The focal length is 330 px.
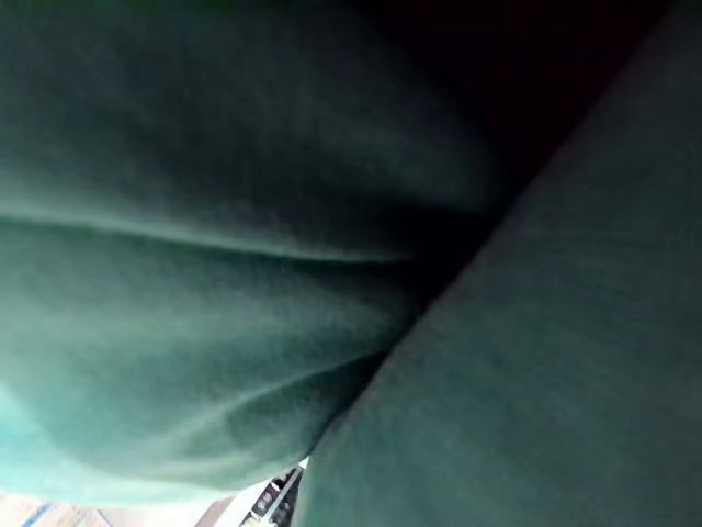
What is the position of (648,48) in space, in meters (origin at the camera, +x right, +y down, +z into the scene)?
(0.046, -0.036, 0.052)

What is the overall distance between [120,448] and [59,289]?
0.04 meters

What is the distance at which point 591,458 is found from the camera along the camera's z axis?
0.04 meters

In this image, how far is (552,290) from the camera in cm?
5.2

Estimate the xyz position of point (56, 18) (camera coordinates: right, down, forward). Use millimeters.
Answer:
(-36, -30, 38)

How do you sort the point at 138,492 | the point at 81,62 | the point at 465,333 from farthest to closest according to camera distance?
the point at 138,492
the point at 465,333
the point at 81,62

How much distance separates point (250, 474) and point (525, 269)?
87 mm

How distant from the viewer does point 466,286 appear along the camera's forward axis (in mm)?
66

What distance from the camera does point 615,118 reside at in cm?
5.1

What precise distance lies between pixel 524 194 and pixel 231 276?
0.06m

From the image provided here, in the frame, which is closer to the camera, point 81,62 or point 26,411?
point 81,62

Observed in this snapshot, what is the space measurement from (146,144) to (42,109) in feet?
0.04

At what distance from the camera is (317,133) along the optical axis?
5.6 centimetres

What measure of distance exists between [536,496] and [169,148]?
0.238 ft

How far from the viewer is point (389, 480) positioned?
67 mm

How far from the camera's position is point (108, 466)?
0.08 meters

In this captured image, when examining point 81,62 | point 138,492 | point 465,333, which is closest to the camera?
point 81,62

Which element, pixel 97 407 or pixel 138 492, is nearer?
pixel 97 407

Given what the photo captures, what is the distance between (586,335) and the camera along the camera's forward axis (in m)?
0.05

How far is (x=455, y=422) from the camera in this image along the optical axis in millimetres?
59

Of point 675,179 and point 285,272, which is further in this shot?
point 285,272

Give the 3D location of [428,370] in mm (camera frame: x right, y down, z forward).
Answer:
(14, 19, 66)
